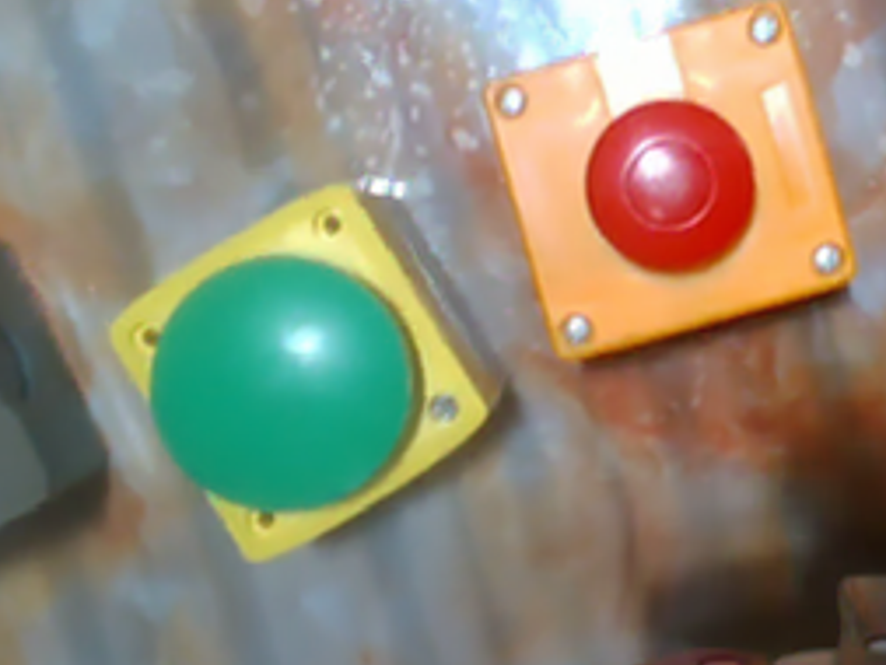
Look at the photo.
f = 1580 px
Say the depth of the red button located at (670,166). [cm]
36.8
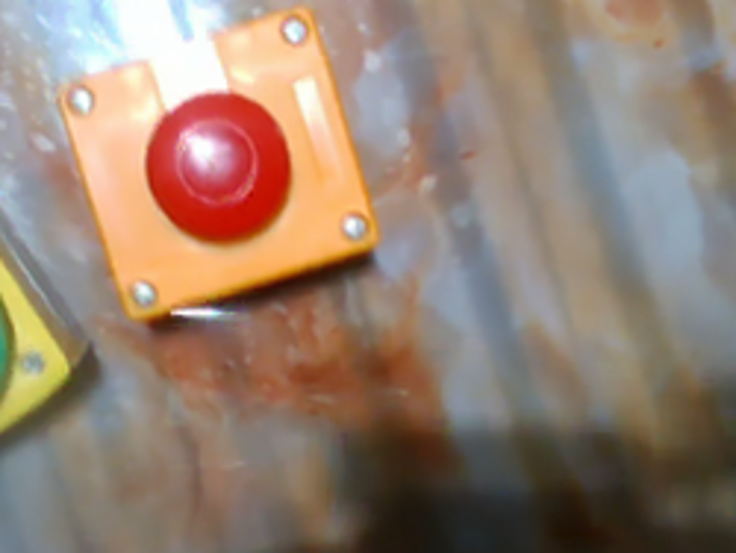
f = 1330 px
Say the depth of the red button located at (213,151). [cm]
36.3
